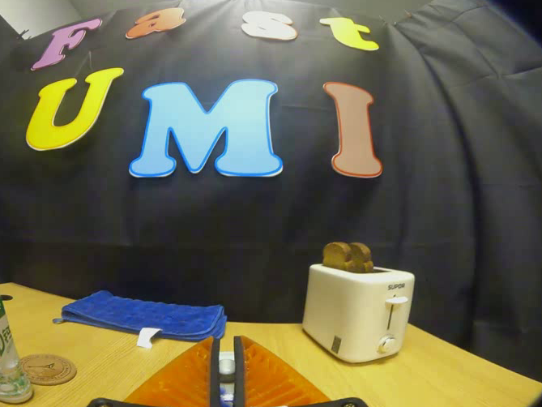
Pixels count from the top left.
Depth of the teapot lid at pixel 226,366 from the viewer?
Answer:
97 mm
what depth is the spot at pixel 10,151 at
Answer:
420 mm
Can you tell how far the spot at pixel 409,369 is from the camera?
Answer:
262 mm
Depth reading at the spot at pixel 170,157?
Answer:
548 mm
